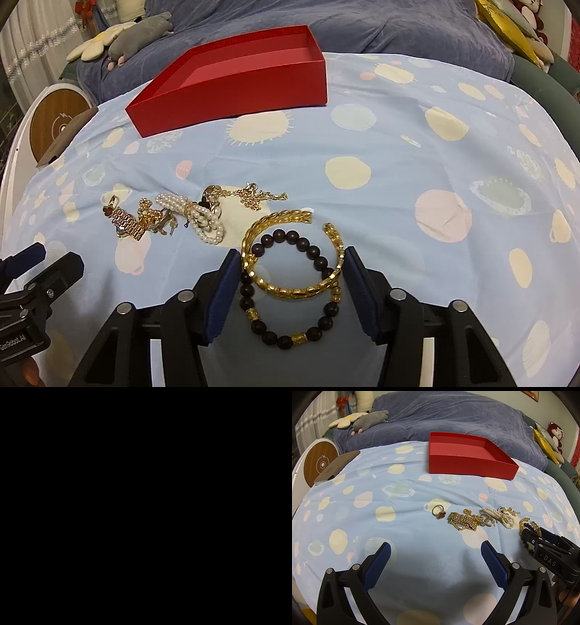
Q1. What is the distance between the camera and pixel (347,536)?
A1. approximately 140 mm

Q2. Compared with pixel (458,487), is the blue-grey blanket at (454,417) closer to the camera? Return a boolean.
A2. false

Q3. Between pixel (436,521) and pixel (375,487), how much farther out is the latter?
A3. approximately 40 mm

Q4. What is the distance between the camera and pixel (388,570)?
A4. approximately 120 mm

